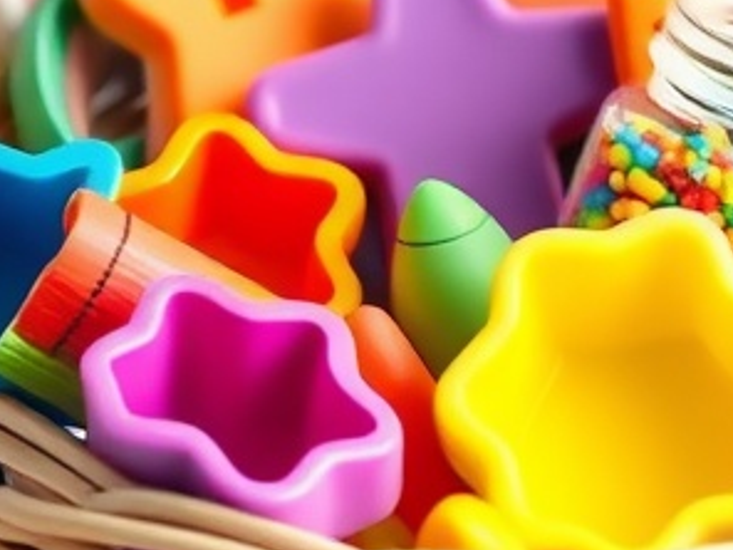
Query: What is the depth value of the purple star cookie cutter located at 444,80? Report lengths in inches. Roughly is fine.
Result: 28
